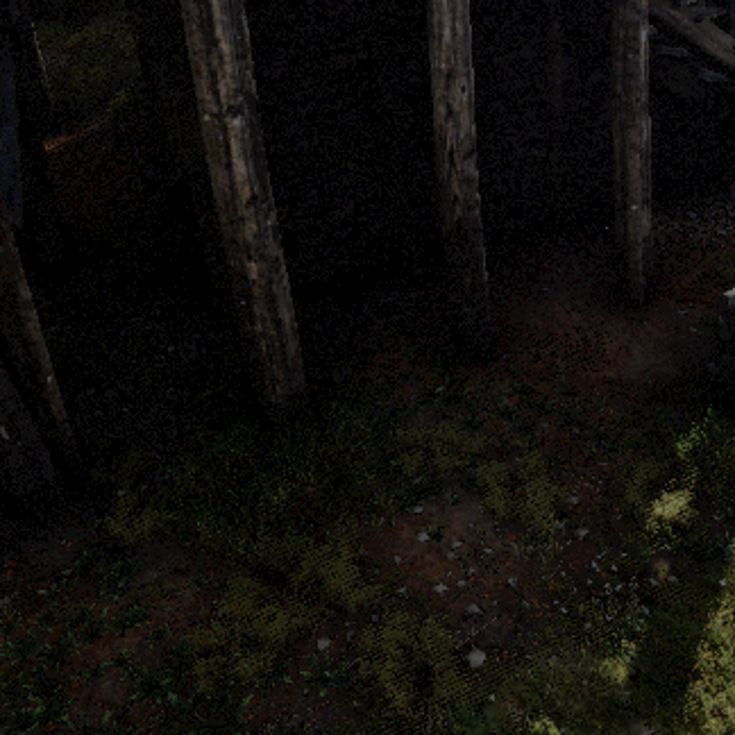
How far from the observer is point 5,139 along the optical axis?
7349 mm

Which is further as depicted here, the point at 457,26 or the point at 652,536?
the point at 457,26

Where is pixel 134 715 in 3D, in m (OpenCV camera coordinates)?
(-1.50, 2.21, 5.43)

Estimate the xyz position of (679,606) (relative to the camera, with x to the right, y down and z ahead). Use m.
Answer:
(2.33, 1.71, 5.61)

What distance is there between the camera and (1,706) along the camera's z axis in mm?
5888

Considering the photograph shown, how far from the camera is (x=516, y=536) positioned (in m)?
6.56

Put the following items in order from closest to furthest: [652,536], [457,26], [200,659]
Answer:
[200,659] < [652,536] < [457,26]

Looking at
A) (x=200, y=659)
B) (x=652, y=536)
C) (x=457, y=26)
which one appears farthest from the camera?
(x=457, y=26)

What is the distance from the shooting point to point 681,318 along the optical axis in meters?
9.11

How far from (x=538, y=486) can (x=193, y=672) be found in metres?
3.24

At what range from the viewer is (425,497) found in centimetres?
710

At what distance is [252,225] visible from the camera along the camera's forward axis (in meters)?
7.05

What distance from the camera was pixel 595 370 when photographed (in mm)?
8411

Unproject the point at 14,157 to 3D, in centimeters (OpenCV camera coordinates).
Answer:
(-351, -215, 729)

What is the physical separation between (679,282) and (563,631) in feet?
19.4

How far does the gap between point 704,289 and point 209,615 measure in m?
7.31

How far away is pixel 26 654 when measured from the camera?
6.14 m

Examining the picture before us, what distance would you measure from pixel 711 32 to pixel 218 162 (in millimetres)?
6024

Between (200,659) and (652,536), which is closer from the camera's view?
(200,659)

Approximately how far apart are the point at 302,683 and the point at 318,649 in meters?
0.26

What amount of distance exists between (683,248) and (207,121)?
7296mm

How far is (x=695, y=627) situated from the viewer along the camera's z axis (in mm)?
5572
